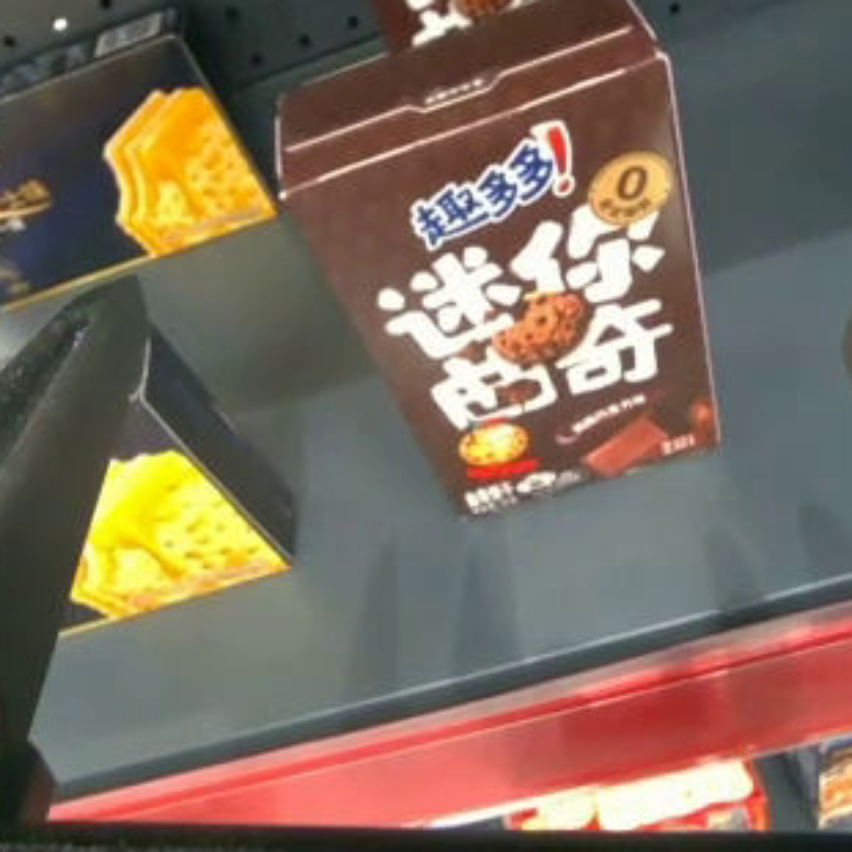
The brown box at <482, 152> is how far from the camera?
20.0 cm
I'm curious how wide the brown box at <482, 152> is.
8.7 cm
